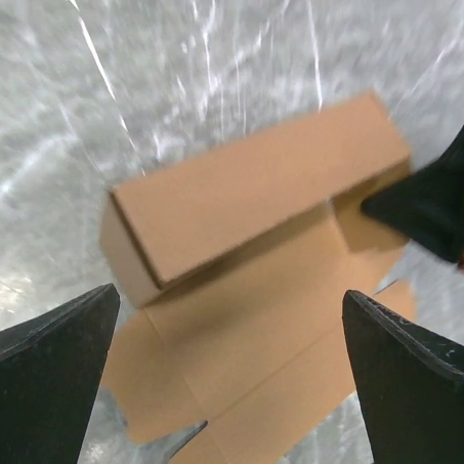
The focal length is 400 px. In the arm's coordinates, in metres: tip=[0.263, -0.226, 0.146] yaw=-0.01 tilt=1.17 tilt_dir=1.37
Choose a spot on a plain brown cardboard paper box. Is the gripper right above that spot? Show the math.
Plain brown cardboard paper box: pixel (219, 307)
Spot straight below the gripper: (153, 318)
Error right in the picture ≈ 0.047 m
Error up in the picture ≈ 0.009 m
Picture right, in the arm's axes = (cos(yaw), sin(yaw)) = (cos(-0.01), sin(-0.01)) = (1.000, -0.010)
Picture up, in the arm's axes = (-sin(yaw), cos(yaw)) = (0.010, 1.000)
Move = error right × picture right + error up × picture up = 0.047 × (1.000, -0.010) + 0.009 × (0.010, 1.000) = (0.047, 0.009) m
Target = tip + move = (0.263, -0.226) + (0.047, 0.009) = (0.310, -0.217) m
Length of the move = √(0.047² + 0.009²) = 0.048 m
Lined up (within 0.02 m)? 0.048 ≥ 0.02, so no
